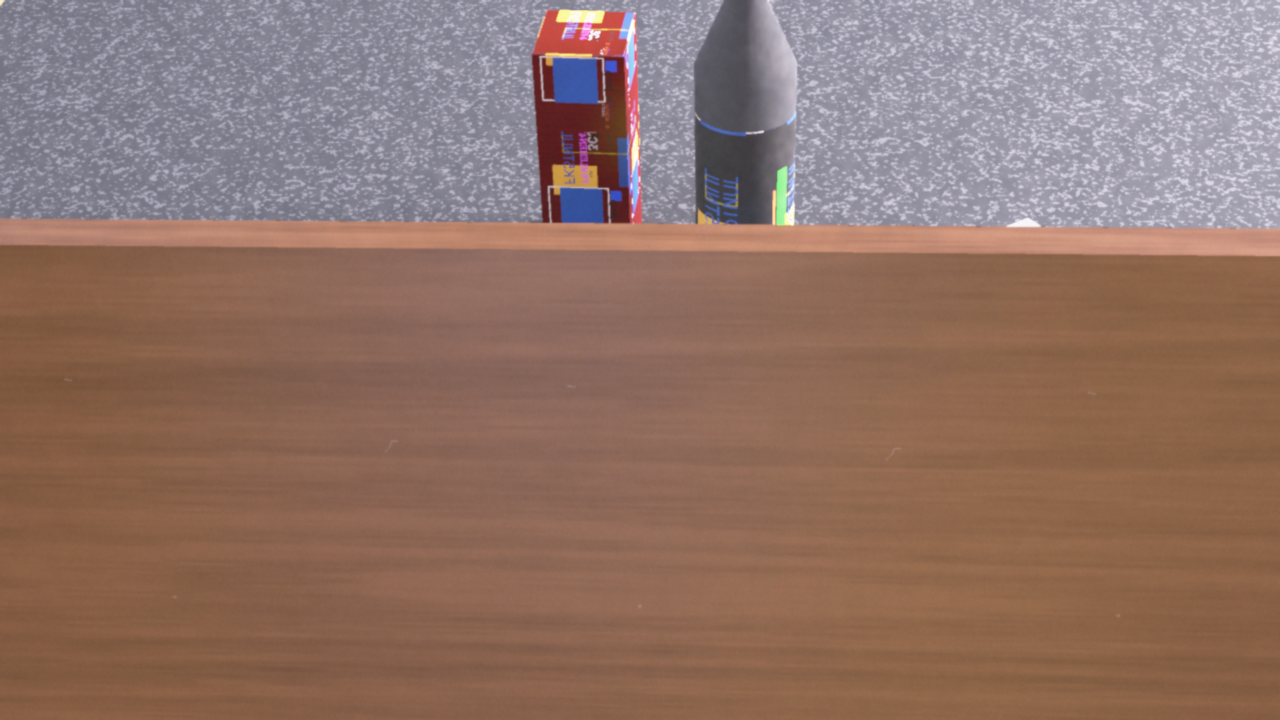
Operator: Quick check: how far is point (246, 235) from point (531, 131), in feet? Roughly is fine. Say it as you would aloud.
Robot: three feet
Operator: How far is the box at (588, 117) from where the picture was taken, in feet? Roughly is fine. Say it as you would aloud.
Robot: five feet
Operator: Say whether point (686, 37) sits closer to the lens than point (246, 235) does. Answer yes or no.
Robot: no
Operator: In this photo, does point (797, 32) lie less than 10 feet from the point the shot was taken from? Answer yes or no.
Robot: yes
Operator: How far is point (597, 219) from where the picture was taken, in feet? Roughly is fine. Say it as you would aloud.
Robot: five feet
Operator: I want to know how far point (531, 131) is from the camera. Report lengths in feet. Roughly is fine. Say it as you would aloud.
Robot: six feet
